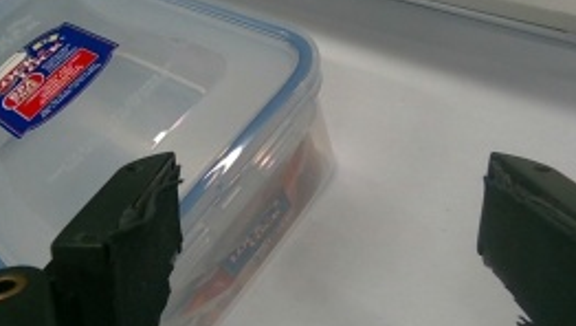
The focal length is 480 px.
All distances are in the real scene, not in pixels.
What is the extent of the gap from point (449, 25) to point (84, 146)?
185 mm

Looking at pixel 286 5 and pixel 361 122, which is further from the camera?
pixel 286 5

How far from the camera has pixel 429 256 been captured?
0.593 ft

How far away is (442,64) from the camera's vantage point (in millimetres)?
231

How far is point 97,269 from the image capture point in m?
0.07

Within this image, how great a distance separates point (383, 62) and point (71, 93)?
0.481ft

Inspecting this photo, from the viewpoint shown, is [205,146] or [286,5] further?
[286,5]

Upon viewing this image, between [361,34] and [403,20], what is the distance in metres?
0.02

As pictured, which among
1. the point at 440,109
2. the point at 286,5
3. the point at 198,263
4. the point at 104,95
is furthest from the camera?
the point at 286,5

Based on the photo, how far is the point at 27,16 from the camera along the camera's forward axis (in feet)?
0.71

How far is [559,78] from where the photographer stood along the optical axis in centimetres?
20.8

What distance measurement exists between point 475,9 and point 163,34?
154 mm

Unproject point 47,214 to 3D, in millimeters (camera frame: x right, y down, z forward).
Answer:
(-76, 16, 150)

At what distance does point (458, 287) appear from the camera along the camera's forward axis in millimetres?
171

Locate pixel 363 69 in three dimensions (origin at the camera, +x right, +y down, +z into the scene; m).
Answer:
(0.039, -0.048, 0.243)

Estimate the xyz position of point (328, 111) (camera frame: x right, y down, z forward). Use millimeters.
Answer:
(20, -25, 234)

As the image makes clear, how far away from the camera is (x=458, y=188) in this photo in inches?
7.58

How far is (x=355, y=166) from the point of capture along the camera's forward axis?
0.21m

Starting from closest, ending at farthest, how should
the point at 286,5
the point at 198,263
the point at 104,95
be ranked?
the point at 198,263, the point at 104,95, the point at 286,5

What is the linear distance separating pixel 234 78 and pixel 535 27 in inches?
5.97

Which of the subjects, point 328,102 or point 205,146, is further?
point 328,102

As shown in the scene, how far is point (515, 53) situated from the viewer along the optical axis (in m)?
0.22

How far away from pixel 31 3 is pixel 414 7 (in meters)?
0.19
